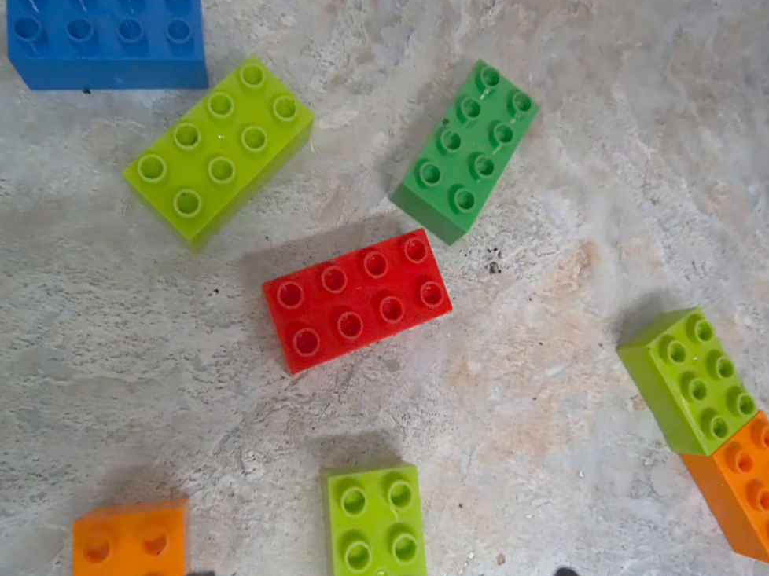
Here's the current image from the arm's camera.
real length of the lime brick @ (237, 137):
0.060 m
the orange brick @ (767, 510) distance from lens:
0.201 m
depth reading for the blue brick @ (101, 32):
0.181 m
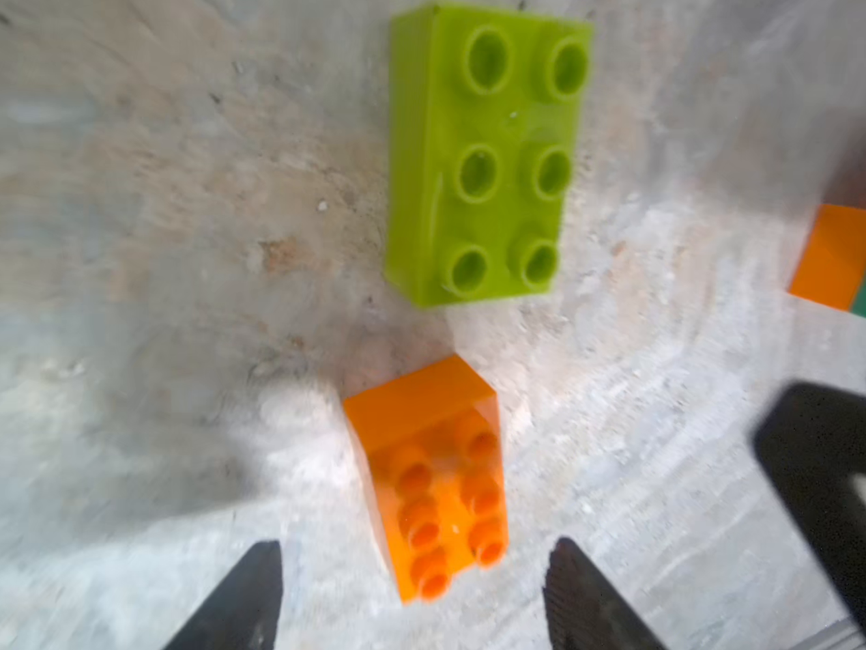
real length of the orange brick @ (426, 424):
0.045 m
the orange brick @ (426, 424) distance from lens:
0.093 m
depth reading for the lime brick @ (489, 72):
0.077 m
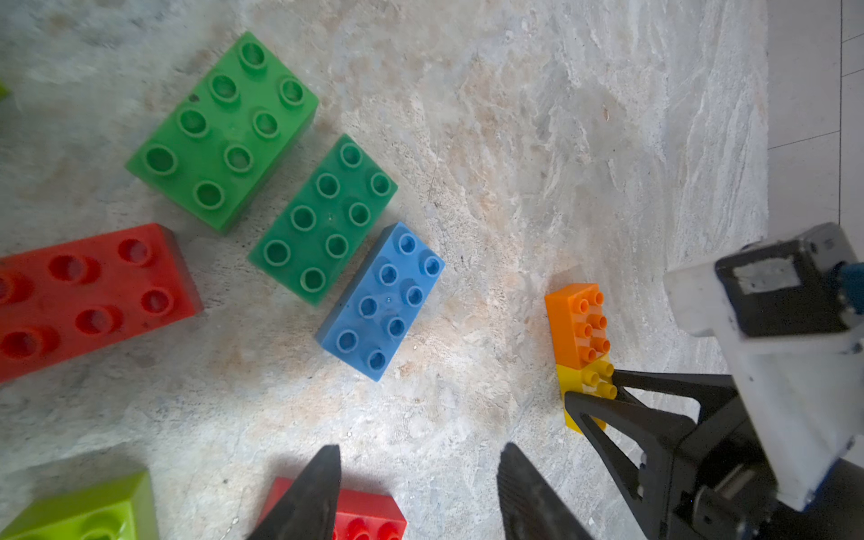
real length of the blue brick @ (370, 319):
0.060 m
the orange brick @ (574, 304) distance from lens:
0.197 m
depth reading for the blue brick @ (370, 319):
0.130 m
